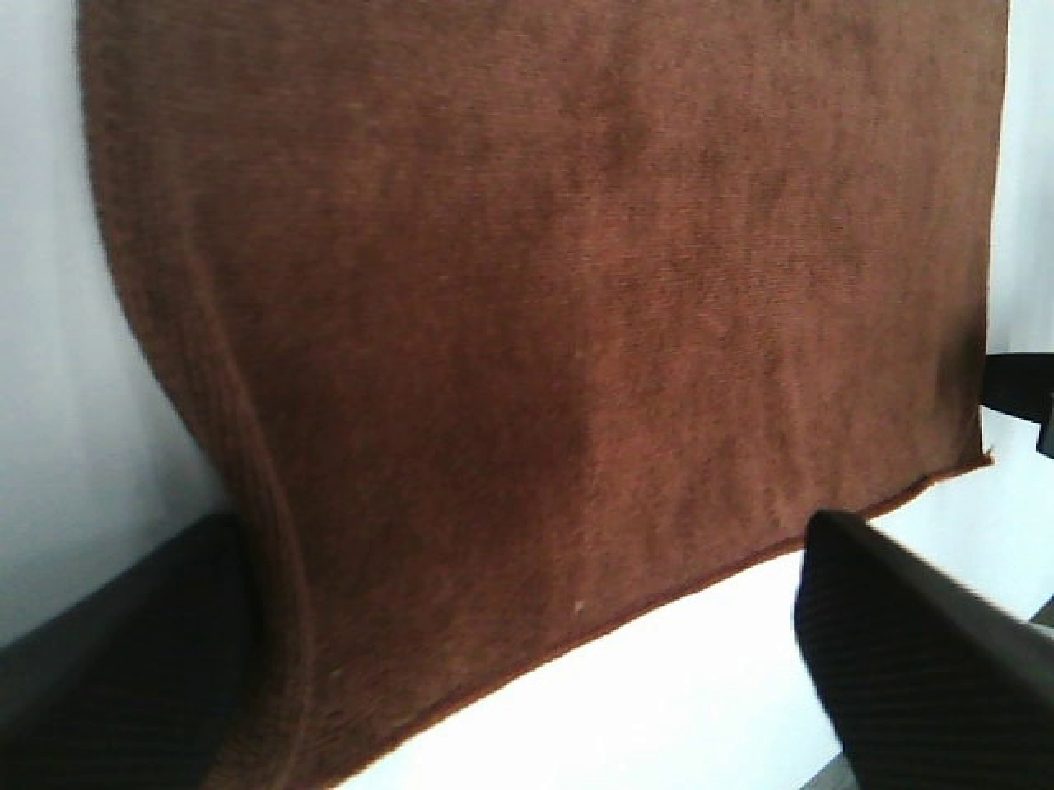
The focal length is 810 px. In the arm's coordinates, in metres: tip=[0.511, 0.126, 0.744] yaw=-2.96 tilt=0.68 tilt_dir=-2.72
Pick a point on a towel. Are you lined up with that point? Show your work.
Towel: pixel (560, 315)
Going straight down, the gripper lands at: (417, 508)
Offset right in the image ≈ 0.036 m
Offset up in the image ≈ 0.031 m
Image right, in the arm's axes = (cos(yaw), sin(yaw)) = (cos(-2.96), sin(-2.96)) = (-0.984, -0.181)
Image up, in the arm's axes = (-sin(yaw), cos(yaw)) = (0.181, -0.984)
Move = offset right · image right + offset up · image up = 0.036 · (-0.984, -0.181) + 0.031 · (0.181, -0.984) = (-0.030, -0.037) m
New position = tip + move = (0.511, 0.126) + (-0.030, -0.037) = (0.481, 0.089) m
Length of the move = √((-0.030)² + (-0.037)²) = 0.048 m
Lined up (within 0.02 m)? 0.048 ≥ 0.02, so no
